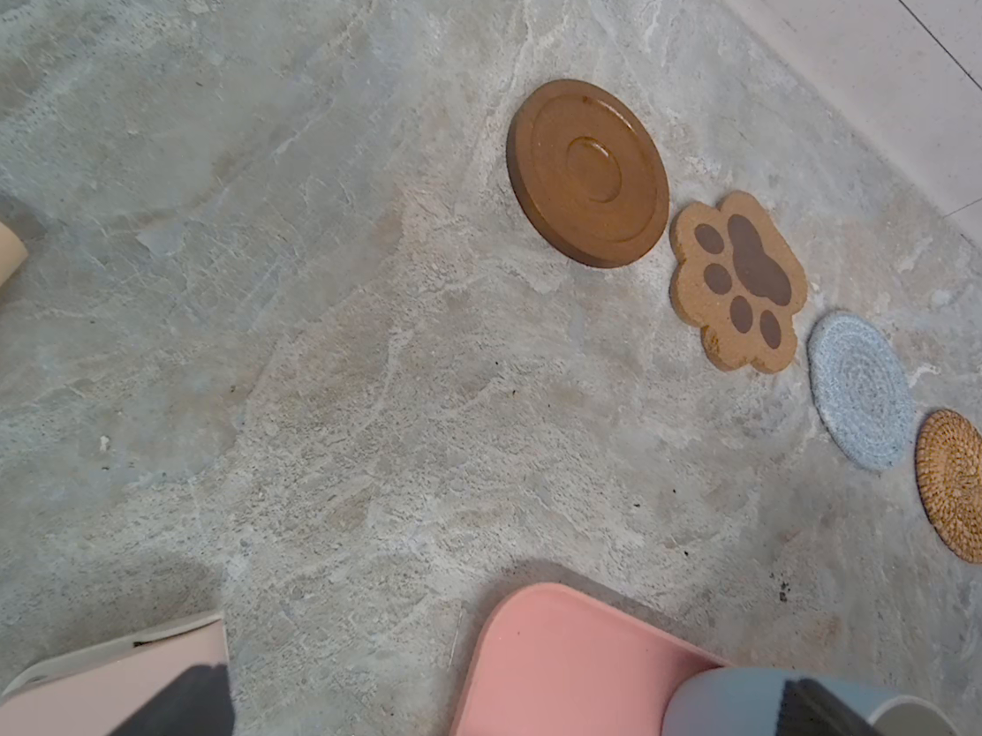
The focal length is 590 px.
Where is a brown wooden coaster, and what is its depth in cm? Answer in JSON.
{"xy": [584, 161], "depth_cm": 35.3}
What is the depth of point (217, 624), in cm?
19.7
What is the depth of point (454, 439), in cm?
27.7
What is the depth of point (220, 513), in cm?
22.6
